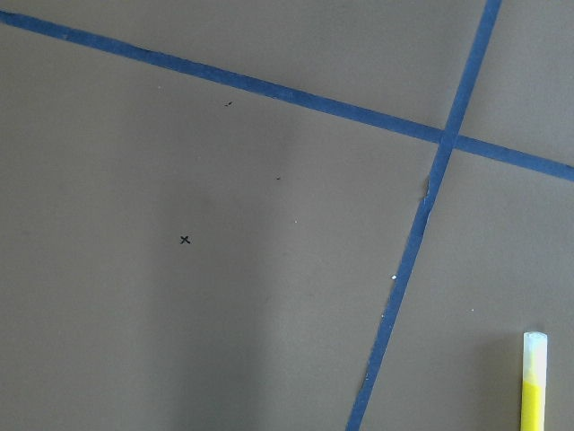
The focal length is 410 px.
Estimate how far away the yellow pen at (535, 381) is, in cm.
29.8
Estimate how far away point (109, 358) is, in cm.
33.0
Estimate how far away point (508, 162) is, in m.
0.296
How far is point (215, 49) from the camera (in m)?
0.296
